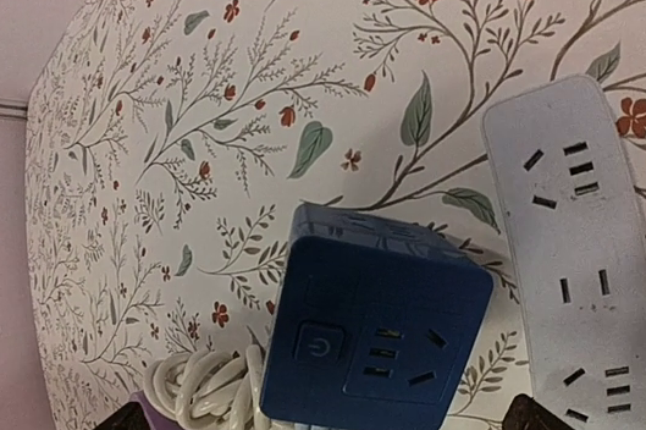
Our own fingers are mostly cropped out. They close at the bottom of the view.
What's the depth of the blue cube socket seen at 381,307 in this frame? Tell me briefly.
Answer:
I'd say 4.3 inches.
Would you say the white power strip seen at 573,219 is left or right of the gripper? Tell me briefly.
Answer:
Right, that's it.
Which side would I find the blue cube socket seen at 381,307 on relative to my fingers, left or right? Tell me briefly.
Answer:
The answer is right.
How far in the gripper's pointing direction does the white power strip seen at 573,219 lie beyond the fingertips? Tell me briefly.
Answer:
It's 1.4 inches.
In its own camera frame, must the tool tip rise or drop to point straight at the white power strip seen at 573,219? Tell me briefly.
Answer:
It's up.
